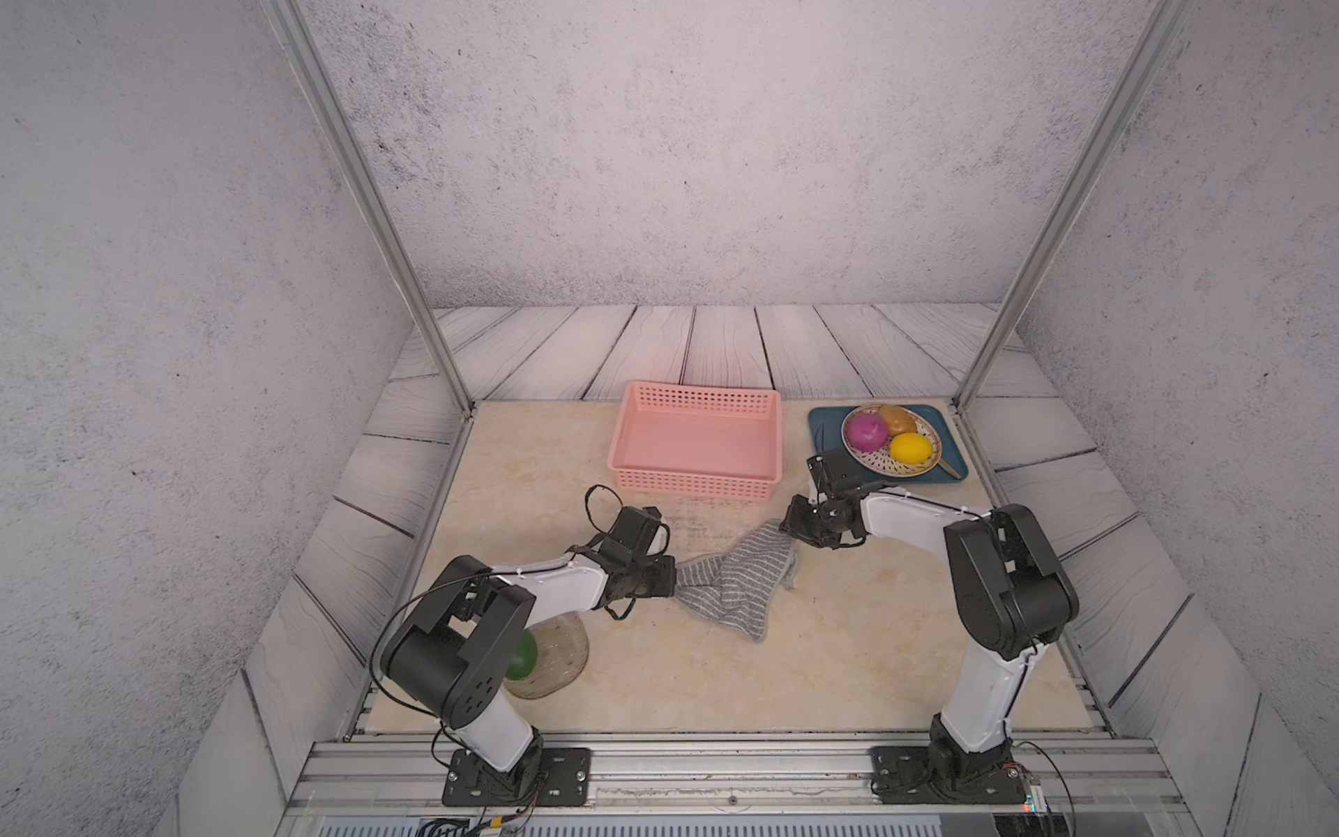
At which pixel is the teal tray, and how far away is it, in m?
(826, 423), 1.176 m
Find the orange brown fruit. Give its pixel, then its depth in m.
(897, 420), 1.115 m
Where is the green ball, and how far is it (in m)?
(519, 665), 0.802 m
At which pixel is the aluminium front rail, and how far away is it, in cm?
(779, 776), 75.9 cm
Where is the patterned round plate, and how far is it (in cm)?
(890, 467), 109.5 cm
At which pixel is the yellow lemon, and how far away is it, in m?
(907, 448), 1.093 m
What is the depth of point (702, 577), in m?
0.947
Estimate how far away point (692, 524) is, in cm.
102.2
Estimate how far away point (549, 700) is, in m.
0.815
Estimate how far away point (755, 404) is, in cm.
117.5
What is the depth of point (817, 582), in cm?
94.1
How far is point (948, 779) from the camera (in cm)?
66.5
